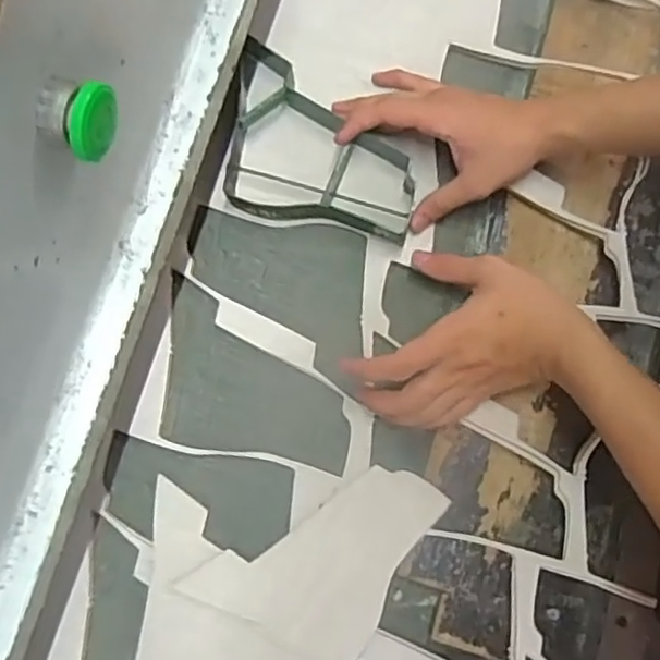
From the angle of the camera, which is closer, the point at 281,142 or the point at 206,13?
the point at 206,13

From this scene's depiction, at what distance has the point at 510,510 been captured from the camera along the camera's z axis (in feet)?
1.695

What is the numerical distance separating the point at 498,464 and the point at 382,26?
371 millimetres

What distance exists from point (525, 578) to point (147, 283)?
1.095 feet

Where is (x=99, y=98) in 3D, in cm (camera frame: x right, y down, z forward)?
(-11.1, -11.2, 33.6)

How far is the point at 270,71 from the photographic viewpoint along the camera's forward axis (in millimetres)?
584

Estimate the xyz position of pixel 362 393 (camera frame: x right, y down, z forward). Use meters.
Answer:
(0.024, 0.048, 0.522)

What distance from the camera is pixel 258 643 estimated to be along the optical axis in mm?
481

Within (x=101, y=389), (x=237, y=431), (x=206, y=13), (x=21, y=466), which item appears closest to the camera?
(x=101, y=389)

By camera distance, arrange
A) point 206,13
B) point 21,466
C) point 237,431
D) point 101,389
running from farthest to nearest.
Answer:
point 21,466
point 237,431
point 206,13
point 101,389

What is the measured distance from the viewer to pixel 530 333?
0.468 metres

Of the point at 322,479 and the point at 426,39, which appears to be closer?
the point at 322,479

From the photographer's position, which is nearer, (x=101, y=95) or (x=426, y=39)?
(x=101, y=95)

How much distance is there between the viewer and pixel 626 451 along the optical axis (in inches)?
17.00

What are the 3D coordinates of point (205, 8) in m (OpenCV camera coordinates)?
(-0.087, -0.225, 0.486)

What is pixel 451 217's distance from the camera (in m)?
0.551

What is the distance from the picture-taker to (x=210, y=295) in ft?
1.820

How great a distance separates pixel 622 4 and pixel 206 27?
13.82 inches

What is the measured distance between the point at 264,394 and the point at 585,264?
0.273 meters

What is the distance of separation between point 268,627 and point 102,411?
0.190 metres

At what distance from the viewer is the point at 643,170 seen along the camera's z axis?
531 millimetres

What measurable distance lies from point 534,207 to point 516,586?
29.1cm

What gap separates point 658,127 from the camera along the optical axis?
1.561ft
